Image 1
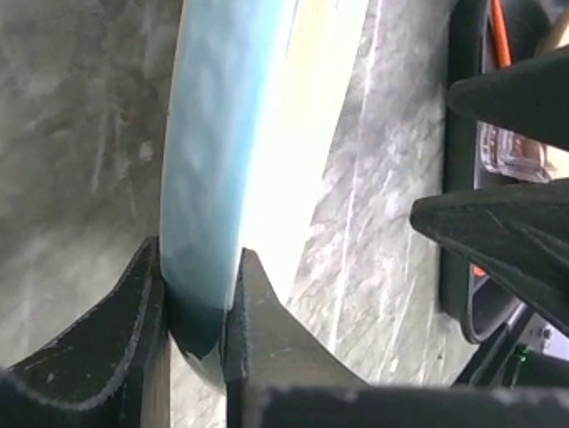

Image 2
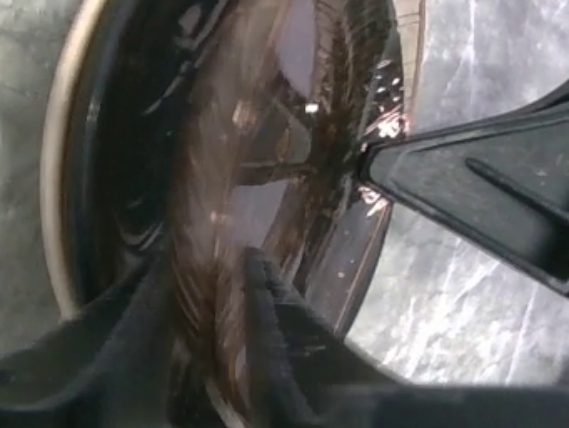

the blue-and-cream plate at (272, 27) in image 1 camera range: 8.6cm
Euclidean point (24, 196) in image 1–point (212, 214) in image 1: 9.5cm
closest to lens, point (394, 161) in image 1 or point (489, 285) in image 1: point (394, 161) in image 1
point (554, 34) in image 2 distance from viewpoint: 38.9cm
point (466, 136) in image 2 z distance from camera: 22.9cm
